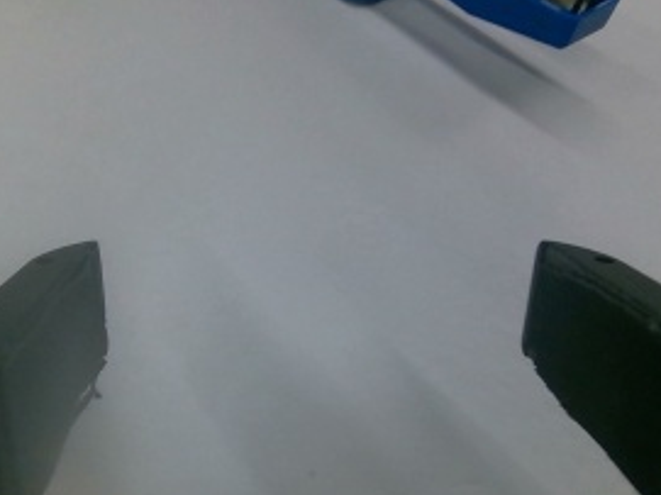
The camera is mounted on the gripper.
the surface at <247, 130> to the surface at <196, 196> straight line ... 33 mm
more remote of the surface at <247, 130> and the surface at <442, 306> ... the surface at <247, 130>
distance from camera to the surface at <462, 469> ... 126 mm
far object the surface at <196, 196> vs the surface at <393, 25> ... the surface at <393, 25>
